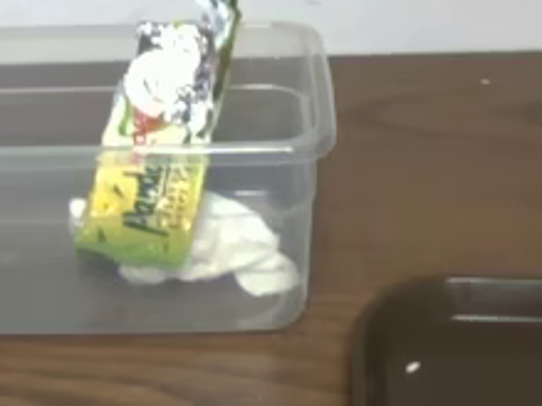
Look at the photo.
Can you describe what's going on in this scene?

A clear plastic container sits on a brown wood-grain surface, holding a yellow and green packet with a silvery part and a crumpled white piece of tissue or cloth. Part of a dark, shiny tray is visible in the lower right corner.

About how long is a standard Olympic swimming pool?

An Olympic swimming pool is 50 metres long.

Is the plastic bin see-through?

Yes, the bin is made of clear plastic.

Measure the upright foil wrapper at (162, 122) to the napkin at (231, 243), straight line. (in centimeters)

Somewhere around 8.3 cm.

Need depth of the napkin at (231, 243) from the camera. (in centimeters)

The napkin at (231, 243) sits about 32.6 cm away.

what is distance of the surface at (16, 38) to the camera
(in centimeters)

Its depth is about 41.3 cm.

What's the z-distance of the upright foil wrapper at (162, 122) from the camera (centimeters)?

37.8 cm or so.

